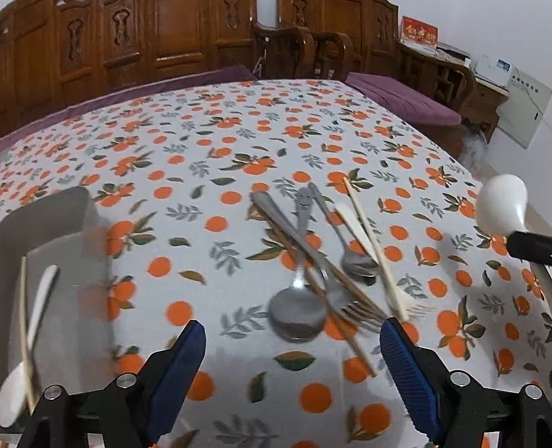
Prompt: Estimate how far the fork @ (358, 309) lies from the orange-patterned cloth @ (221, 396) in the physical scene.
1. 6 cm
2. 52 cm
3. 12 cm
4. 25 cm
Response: 3

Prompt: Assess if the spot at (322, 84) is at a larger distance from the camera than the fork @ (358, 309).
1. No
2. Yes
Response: 2

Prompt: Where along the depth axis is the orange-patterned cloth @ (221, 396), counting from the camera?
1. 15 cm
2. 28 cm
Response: 1

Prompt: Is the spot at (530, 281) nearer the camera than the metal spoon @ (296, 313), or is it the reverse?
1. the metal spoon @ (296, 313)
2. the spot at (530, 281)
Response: 1

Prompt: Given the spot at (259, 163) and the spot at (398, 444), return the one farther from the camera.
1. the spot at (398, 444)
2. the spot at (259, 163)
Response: 2

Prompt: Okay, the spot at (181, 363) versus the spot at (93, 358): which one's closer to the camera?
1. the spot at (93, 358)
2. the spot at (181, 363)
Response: 2

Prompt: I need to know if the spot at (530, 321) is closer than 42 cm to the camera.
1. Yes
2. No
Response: 1

